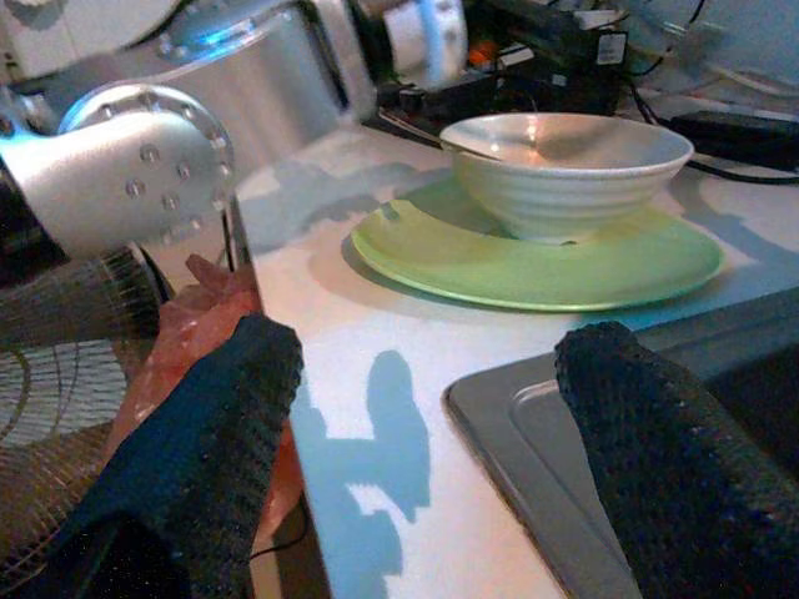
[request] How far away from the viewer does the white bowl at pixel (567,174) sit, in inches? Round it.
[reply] ~11 inches
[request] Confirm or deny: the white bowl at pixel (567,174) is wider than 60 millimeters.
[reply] yes
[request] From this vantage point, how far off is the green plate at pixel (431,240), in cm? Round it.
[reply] ~35 centimeters
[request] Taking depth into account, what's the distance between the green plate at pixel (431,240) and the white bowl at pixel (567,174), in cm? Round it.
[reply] ~11 centimeters
